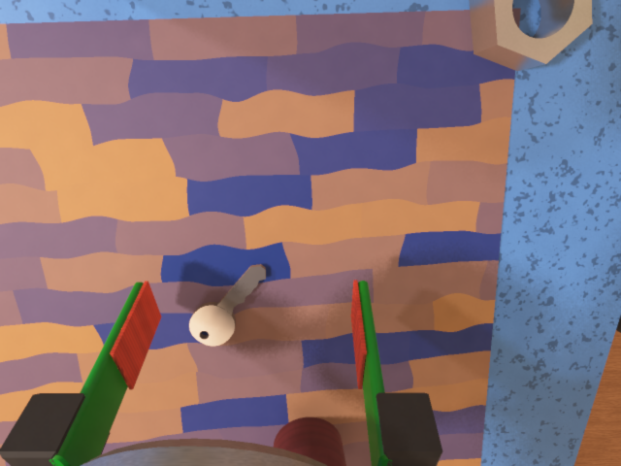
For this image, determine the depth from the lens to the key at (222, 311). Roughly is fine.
Around 16 cm.
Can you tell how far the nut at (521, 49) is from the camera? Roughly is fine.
Around 13 cm.
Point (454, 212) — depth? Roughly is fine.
Around 16 cm.
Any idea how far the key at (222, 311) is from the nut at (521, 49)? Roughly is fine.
Around 14 cm.
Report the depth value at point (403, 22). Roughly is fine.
Around 14 cm.
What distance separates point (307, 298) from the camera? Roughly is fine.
Around 17 cm.
